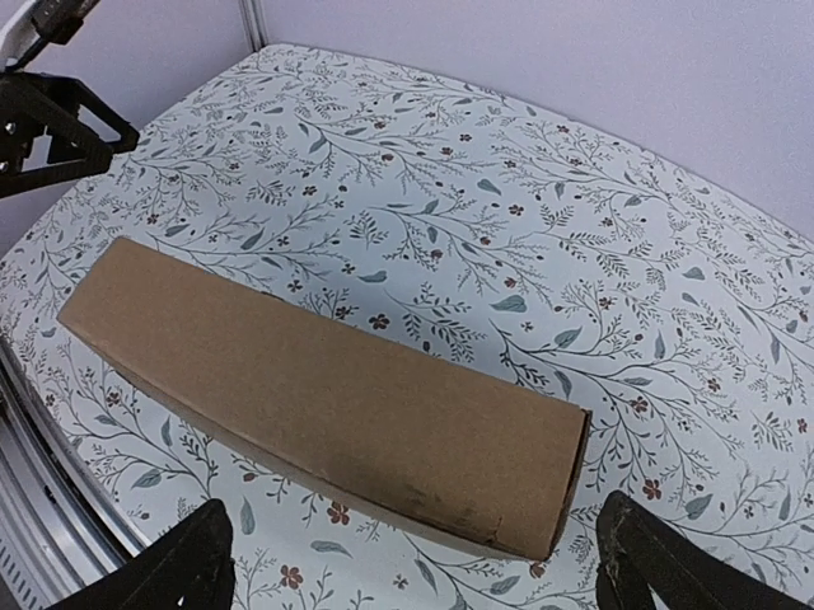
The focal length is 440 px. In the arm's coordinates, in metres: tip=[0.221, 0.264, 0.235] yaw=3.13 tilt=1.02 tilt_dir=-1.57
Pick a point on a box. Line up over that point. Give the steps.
Box: at (430, 445)
Spot straight below the gripper: (420, 548)
Gap right in the picture ≈ 0.006 m
Gap up in the picture ≈ 0.032 m
Picture right, in the arm's axes = (cos(yaw), sin(yaw)) = (cos(3.13), sin(3.13)) = (-1.000, 0.012)
Picture up, in the arm's axes = (-sin(yaw), cos(yaw)) = (-0.012, -1.000)
Move = gap right · picture right + gap up · picture up = 0.006 · (-1.000, 0.012) + 0.032 · (-0.012, -1.000) = (-0.006, -0.032) m
Goal = tip + move = (0.221, 0.264) + (-0.006, -0.032) = (0.215, 0.232) m
Distance to move = √((-0.006)² + (-0.032)²) = 0.033 m
Lined up before the move (within 0.02 m)? 0.033 ≥ 0.02, so no
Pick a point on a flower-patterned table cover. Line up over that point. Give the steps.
Flower-patterned table cover: at (434, 212)
Spot straight below the gripper: (420, 548)
Gap right in the picture ≈ 0.023 m
Gap up in the picture ≈ 0.328 m
Picture right, in the arm's axes = (cos(yaw), sin(yaw)) = (cos(3.13), sin(3.13)) = (-1.000, 0.012)
Picture up, in the arm's axes = (-sin(yaw), cos(yaw)) = (-0.012, -1.000)
Move = gap right · picture right + gap up · picture up = 0.023 · (-1.000, 0.012) + 0.328 · (-0.012, -1.000) = (-0.027, -0.328) m
Goal = tip + move = (0.221, 0.264) + (-0.027, -0.328) = (0.194, -0.064) m
Distance to move = √((-0.027)² + (-0.328)²) = 0.329 m
Lined up before the move (within 0.02 m)? 0.329 ≥ 0.02, so no
